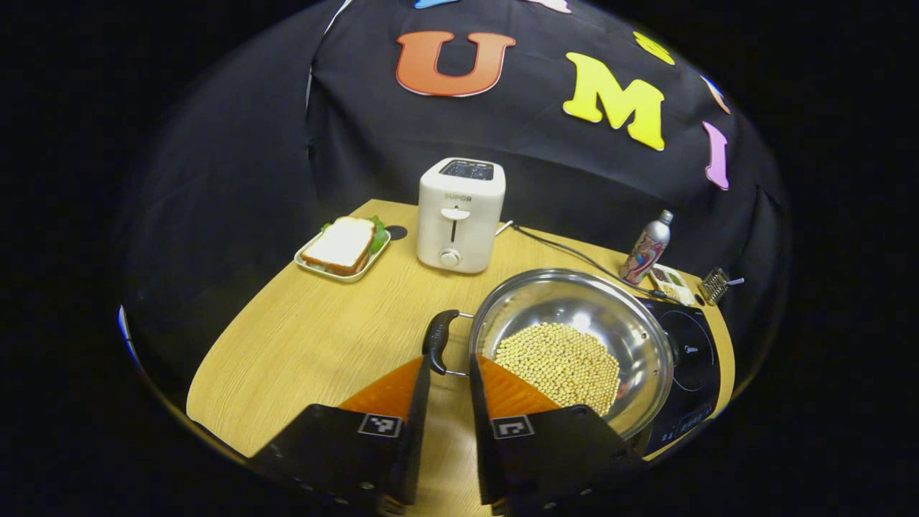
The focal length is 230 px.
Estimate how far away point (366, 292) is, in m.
0.30
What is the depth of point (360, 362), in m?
0.21
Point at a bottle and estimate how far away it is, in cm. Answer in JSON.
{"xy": [652, 243], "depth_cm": 31.6}
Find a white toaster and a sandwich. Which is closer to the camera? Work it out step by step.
White toaster: at (461, 194), depth ≈ 27.1 cm
Sandwich: at (352, 238), depth ≈ 33.4 cm
Depths: 27.1 < 33.4
Answer: white toaster
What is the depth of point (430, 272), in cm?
35.1
